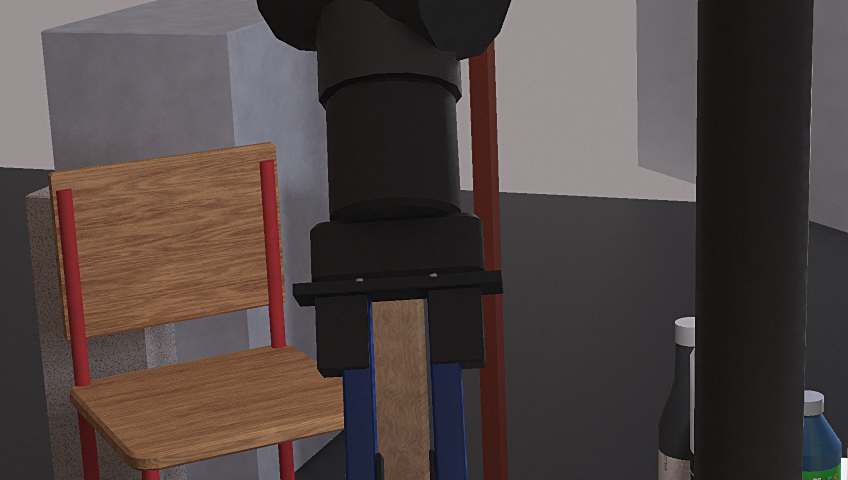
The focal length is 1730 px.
> depth of the point at (746, 399)
105 cm
> Of the point at (416, 95) and the point at (691, 98), which sits deeper in the scene?
The point at (691, 98)
> Estimate how far from the lens the point at (665, 432) is.
151 cm
> Estimate, in the real 3D scene, the distance from the point at (695, 92) to the point at (746, 399).
531 cm
> What depth does the camera see the point at (476, 421) at?
413 cm
> From this vantage point, how far off is the point at (695, 92)?
627 cm
> Work out how far the point at (57, 188) is from the camera's viewpoint.
302 cm
